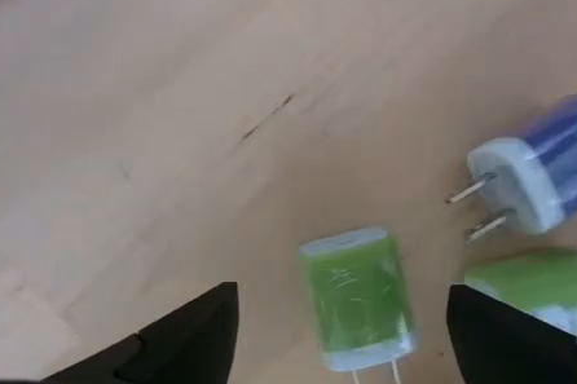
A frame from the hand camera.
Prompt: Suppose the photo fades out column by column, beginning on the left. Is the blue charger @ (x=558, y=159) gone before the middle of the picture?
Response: no

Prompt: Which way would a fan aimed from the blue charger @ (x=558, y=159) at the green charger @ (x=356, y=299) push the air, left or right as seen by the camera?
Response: left

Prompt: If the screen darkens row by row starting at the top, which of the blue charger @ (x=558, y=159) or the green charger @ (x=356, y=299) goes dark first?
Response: the blue charger

